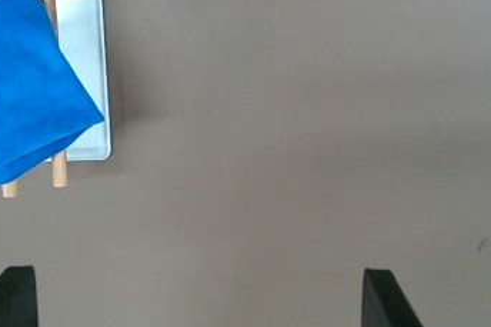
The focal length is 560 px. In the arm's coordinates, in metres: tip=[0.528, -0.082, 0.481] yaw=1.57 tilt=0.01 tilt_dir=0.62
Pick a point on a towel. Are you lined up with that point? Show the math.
Towel: at (27, 107)
Going straight down, the gripper lands at: (222, 104)
Gap right in the image ≈ -0.176 m
Gap up in the image ≈ 0.019 m
Image right, in the arm's axes = (cos(yaw), sin(yaw)) = (cos(1.57), sin(1.57)) = (0.001, 1.000)
Image up, in the arm's axes = (-sin(yaw), cos(yaw)) = (-1.000, 0.001)
Move = gap right × image right + gap up × image up = -0.176 × (0.001, 1.000) + 0.019 × (-1.000, 0.001) = (-0.019, -0.176) m
Target = tip + move = (0.528, -0.082) + (-0.019, -0.176) = (0.509, -0.258) m
Length of the move = √((-0.019)² + (-0.176)²) = 0.177 m
Lined up (within 0.02 m)? 0.177 ≥ 0.02, so no
